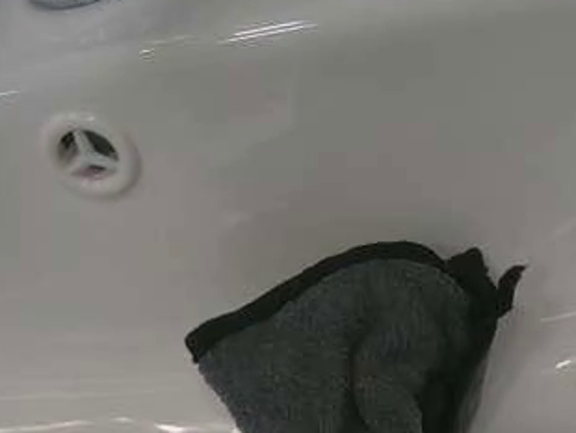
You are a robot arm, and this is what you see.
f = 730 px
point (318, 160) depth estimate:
22.7cm.
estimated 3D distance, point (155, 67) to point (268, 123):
3.6cm.
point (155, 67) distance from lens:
22.3cm.
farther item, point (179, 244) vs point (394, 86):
Point (179, 244).
